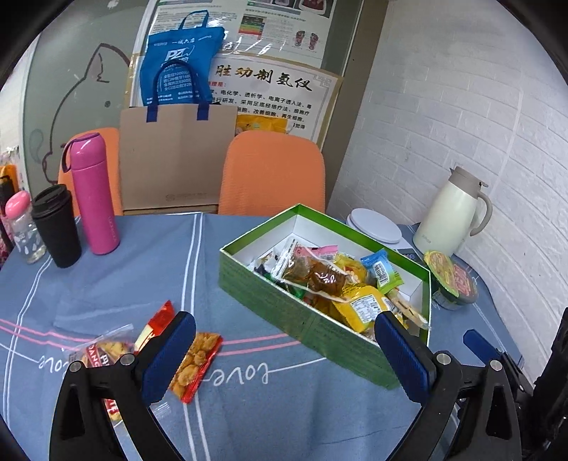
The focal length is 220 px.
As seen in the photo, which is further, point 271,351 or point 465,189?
point 465,189

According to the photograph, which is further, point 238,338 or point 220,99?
point 220,99

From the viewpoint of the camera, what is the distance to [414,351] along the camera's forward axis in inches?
2.75

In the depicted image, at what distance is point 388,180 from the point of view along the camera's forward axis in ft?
2.578

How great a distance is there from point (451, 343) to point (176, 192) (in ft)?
2.925

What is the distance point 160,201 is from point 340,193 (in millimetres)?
869

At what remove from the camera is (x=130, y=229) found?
349 millimetres

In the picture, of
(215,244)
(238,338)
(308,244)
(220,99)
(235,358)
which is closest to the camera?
(235,358)

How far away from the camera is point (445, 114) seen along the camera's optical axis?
470 mm

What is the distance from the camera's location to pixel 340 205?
1.118 metres

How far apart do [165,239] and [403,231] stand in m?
0.617

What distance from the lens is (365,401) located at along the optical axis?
202 millimetres

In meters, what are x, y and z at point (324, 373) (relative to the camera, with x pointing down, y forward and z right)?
(0.148, 0.229, 0.047)

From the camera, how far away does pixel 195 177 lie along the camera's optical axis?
2.306 feet

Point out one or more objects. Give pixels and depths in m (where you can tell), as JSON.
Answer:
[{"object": "noodle bowl", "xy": [453, 279], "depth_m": 0.359}, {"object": "paper bag", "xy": [177, 159], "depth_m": 0.638}, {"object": "pink bottle", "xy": [94, 195]}, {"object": "green box", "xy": [269, 296], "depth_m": 0.245}]

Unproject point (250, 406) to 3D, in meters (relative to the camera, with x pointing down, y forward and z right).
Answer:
(0.163, 0.182, -0.035)

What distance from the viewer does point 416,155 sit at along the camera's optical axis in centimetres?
63.1

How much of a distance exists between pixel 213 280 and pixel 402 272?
0.321 meters
